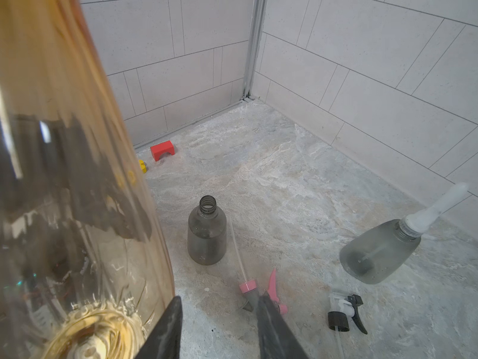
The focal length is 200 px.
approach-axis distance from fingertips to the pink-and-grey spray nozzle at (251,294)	0.192 m.
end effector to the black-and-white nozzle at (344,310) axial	0.183 m.
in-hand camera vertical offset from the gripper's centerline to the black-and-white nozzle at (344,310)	Down: 0.267 m.
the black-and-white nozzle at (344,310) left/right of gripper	Right.
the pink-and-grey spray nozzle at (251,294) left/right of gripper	Right.
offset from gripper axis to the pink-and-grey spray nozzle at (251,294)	Right: 0.056 m, down: 0.239 m.
